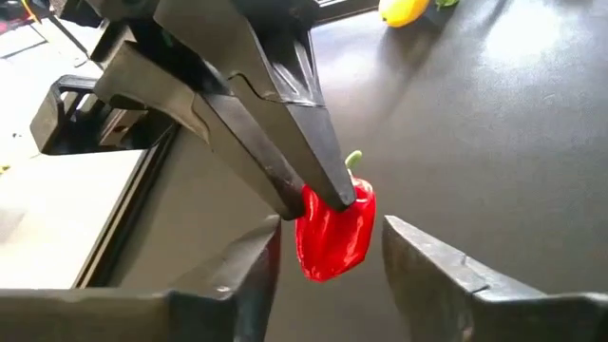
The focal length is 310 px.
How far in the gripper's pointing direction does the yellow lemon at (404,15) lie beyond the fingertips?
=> approximately 32.2 centimeters
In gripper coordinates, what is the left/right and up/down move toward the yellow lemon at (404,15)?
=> 10.8 centimeters to the right; 11.0 centimeters up
